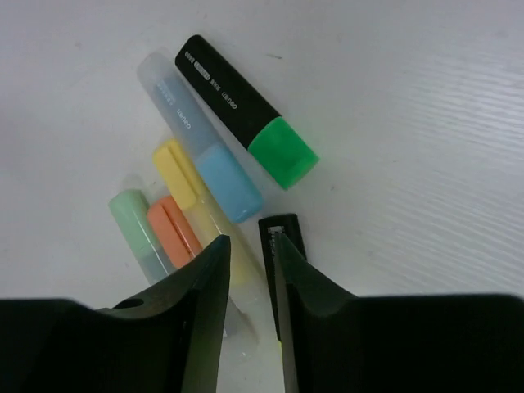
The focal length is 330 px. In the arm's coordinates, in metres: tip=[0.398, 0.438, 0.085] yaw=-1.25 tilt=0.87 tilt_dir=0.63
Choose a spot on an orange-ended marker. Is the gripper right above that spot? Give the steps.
Orange-ended marker: at (172, 228)
Where the gripper would land: (277, 228)
Gap right in the image ≈ -0.067 m
Gap up in the image ≈ -0.002 m
Image right, in the arm's axes = (cos(yaw), sin(yaw)) = (cos(-1.25), sin(-1.25)) = (0.315, -0.949)
Image up, in the arm's axes = (-sin(yaw), cos(yaw)) = (0.949, 0.315)
Move = gap right × image right + gap up × image up = -0.067 × (0.315, -0.949) + (-0.002) × (0.949, 0.315) = (-0.023, 0.063) m
New position = tip + move = (0.398, 0.438) + (-0.023, 0.063) = (0.375, 0.501) m
Distance to move = √((-0.023)² + 0.063²) = 0.067 m
Lined up (within 0.02 m)? 0.067 ≥ 0.02, so no
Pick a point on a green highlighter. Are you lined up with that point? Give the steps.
Green highlighter: at (259, 127)
Where the gripper would land: (277, 228)
Gap right in the image ≈ -0.007 m
Gap up in the image ≈ 0.056 m
Image right, in the arm's axes = (cos(yaw), sin(yaw)) = (cos(-1.25), sin(-1.25)) = (0.315, -0.949)
Image up, in the arm's axes = (-sin(yaw), cos(yaw)) = (0.949, 0.315)
Move = gap right × image right + gap up × image up = -0.007 × (0.315, -0.949) + 0.056 × (0.949, 0.315) = (0.051, 0.024) m
New position = tip + move = (0.398, 0.438) + (0.051, 0.024) = (0.449, 0.462) m
Distance to move = √(0.051² + 0.024²) = 0.056 m
Lined up (within 0.02 m)? 0.056 ≥ 0.02, so no
